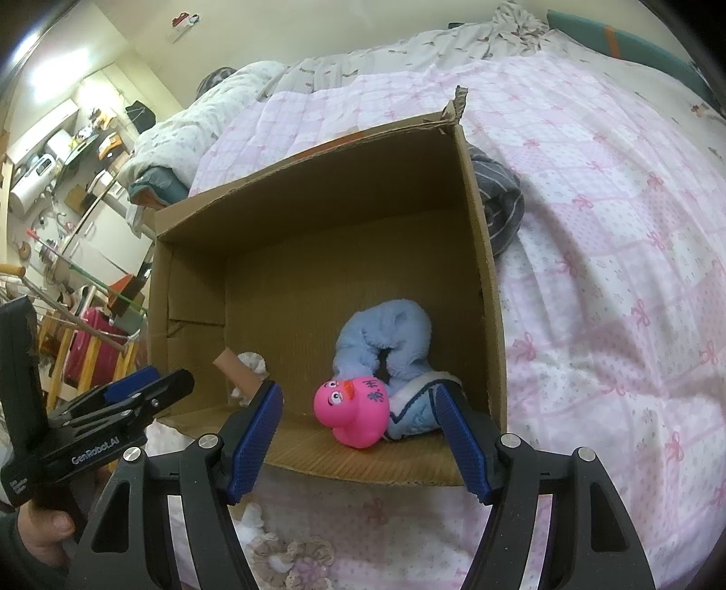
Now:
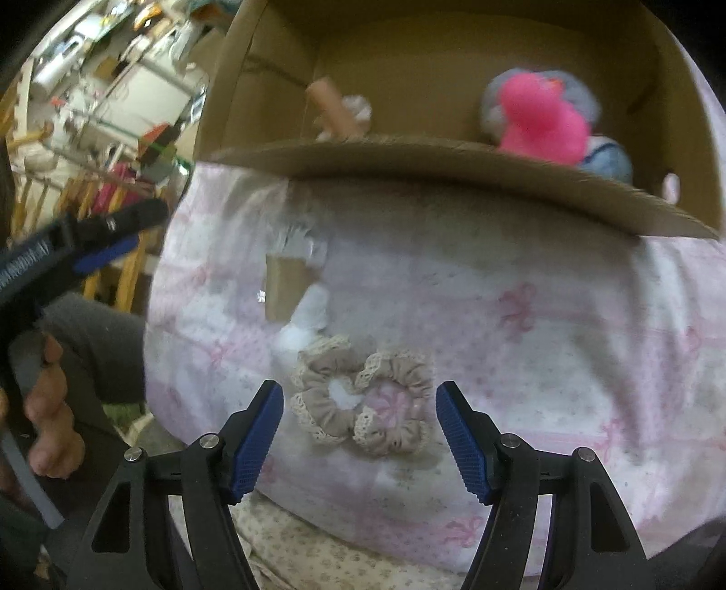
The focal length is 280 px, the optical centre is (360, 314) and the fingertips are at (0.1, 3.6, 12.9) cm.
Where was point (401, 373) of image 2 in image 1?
[310, 552]
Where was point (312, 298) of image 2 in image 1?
[249, 512]
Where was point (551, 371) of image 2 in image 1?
[408, 545]
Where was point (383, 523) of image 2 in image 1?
out of view
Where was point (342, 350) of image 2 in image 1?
[272, 541]
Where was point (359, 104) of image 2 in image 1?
[255, 359]
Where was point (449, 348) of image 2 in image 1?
[338, 536]
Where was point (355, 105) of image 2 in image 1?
[253, 361]
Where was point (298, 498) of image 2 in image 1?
out of view
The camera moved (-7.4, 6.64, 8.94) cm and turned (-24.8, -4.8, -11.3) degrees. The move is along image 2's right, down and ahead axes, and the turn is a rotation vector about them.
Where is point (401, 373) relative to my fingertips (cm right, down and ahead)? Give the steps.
Same point in image 1: (310, 552)
Lens distortion: too large to triangulate
Depth by eye ≈ 14.4 cm
Right of the camera = (x − centre x) × depth / focal length = (401 − 360) × 14.4 / 280 = 2.1 cm
Down from the camera = (y − centre y) × depth / focal length = (373 − 314) × 14.4 / 280 = 3.0 cm
Offset = (right, down, depth) − fingertips = (2.1, 3.0, 14.4) − (0.1, 3.6, 12.9) = (2.0, -0.6, 1.5) cm
If I closed now, would that point be between the fingertips? no
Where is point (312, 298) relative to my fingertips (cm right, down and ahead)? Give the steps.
Same point in image 1: (249, 512)
Lens distortion: too large to triangulate
Depth by eye ≈ 15.3 cm
Right of the camera = (x − centre x) × depth / focal length = (312 − 360) × 15.3 / 280 = -2.6 cm
Down from the camera = (y − centre y) × depth / focal length = (298 − 314) × 15.3 / 280 = -0.9 cm
Offset = (right, down, depth) − fingertips = (-2.6, -0.9, 15.3) − (0.1, 3.6, 12.9) = (-2.7, -4.5, 2.4) cm
If I closed now, would that point be between the fingertips? no
